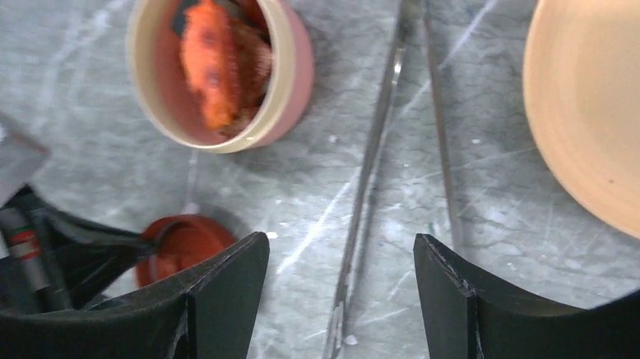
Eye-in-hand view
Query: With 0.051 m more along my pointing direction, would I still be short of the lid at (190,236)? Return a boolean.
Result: True
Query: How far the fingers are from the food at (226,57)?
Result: 0.137 m.
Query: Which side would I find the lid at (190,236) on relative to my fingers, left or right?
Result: Left.
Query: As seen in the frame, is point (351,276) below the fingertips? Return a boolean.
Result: True.
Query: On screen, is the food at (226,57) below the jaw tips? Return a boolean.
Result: False.
